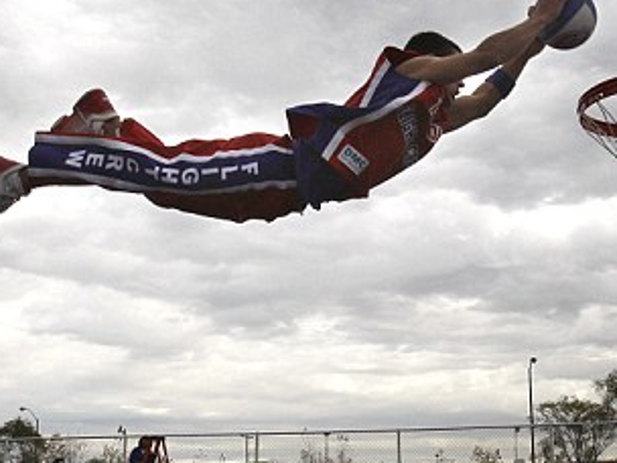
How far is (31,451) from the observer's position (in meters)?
18.7

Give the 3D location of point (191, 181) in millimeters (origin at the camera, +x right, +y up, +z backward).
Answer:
(-606, 263, -5530)

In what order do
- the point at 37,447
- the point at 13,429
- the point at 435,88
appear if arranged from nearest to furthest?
the point at 435,88 < the point at 37,447 < the point at 13,429

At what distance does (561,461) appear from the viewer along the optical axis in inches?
564

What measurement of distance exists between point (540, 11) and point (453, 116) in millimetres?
793

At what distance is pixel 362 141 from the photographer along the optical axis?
526 centimetres

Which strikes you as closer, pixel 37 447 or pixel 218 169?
pixel 218 169

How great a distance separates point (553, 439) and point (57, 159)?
10000 mm

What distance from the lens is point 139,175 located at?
5.62 metres

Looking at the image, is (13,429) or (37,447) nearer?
(37,447)

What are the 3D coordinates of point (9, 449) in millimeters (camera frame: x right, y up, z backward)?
(-5170, -3803, -18767)

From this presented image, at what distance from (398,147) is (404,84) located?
1.09 feet

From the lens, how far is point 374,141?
527cm

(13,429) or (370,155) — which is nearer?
(370,155)

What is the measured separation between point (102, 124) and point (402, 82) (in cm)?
170

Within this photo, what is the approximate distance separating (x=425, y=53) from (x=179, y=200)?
1535mm

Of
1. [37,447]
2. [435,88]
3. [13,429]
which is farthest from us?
[13,429]

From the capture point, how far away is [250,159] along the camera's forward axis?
18.0 feet

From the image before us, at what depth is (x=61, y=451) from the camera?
17760mm

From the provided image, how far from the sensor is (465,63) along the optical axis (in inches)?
194

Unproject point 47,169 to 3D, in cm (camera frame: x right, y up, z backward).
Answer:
(-141, 34, -582)

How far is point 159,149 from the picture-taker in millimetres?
5682

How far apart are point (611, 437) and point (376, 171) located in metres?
10.4
